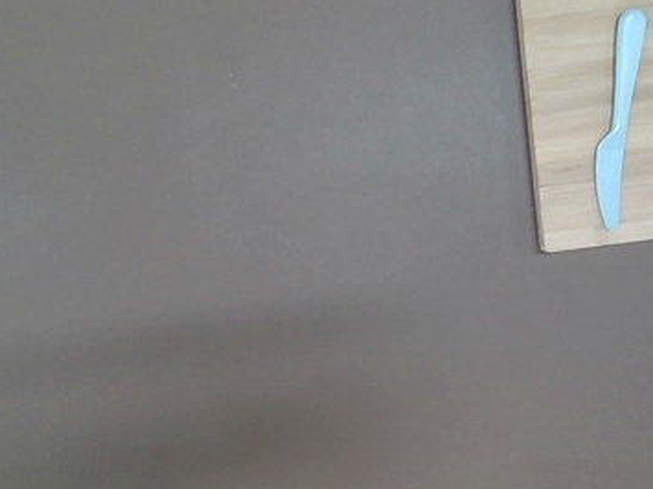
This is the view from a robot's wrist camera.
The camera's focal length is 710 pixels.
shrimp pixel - shrimp not found
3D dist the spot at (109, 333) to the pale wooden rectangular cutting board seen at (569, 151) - 16.5 inches
